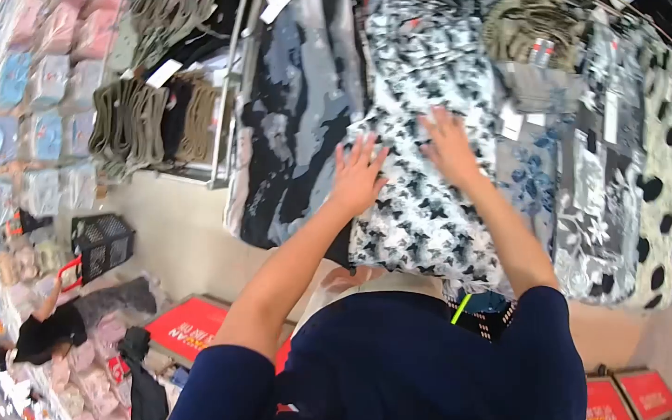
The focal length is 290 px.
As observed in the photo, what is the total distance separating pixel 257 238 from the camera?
0.659 meters

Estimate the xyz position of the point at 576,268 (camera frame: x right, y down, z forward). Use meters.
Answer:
(0.535, 0.120, 0.456)

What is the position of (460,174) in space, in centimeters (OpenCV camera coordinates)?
(23.2, -6.6, 49.3)

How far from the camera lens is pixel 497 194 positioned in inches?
17.21

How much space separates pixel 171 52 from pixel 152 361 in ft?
4.336

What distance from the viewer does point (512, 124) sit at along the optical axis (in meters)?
0.532

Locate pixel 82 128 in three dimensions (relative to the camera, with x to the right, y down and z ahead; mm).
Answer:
(-1815, -624, 1405)

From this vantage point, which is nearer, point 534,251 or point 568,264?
point 534,251

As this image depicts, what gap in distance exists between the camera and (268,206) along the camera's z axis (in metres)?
0.664

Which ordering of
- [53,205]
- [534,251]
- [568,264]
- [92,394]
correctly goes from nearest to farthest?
[534,251] < [568,264] < [53,205] < [92,394]

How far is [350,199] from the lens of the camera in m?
0.530

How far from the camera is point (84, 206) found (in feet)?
4.980

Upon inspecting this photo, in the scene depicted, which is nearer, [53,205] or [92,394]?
[53,205]

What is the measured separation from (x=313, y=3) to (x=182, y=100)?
1.334 ft

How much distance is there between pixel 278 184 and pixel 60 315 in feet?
7.131

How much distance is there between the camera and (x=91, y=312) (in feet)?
4.102

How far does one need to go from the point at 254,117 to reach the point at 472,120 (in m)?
0.489

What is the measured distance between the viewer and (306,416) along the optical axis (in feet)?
0.701

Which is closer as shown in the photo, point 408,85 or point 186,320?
point 408,85

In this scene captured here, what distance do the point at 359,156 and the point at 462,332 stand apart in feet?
1.238

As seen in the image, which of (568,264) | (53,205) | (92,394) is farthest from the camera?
(92,394)

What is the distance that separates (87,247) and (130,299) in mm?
551

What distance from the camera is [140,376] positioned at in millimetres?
990
